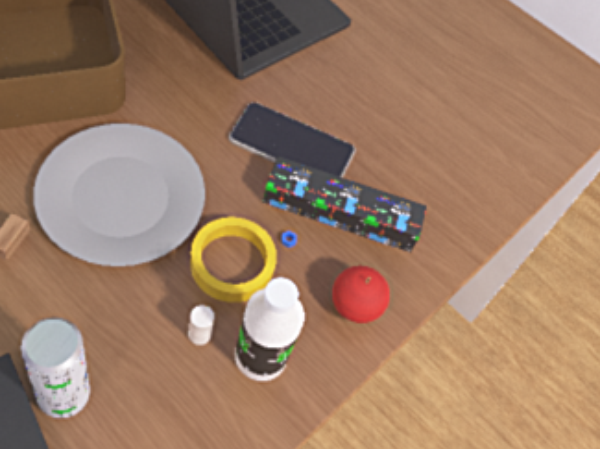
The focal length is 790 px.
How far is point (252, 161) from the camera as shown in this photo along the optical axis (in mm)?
997

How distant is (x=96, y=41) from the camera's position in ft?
3.454

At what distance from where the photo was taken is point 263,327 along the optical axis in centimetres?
75.7

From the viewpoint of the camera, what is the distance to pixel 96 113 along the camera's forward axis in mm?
988

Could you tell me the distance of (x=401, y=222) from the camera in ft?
3.080

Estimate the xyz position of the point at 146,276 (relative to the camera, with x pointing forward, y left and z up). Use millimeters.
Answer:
(891, 174, -58)

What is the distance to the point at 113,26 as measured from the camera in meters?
0.982

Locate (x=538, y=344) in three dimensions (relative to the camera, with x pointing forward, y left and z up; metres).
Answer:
(1.824, -0.524, -0.264)

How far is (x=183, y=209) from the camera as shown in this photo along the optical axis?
0.931 m

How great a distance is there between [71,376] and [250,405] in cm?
20.6

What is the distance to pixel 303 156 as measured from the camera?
3.296 feet

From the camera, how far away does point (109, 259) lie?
878 mm

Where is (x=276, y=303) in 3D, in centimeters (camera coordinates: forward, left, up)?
(73.1, 2.3, -7.2)
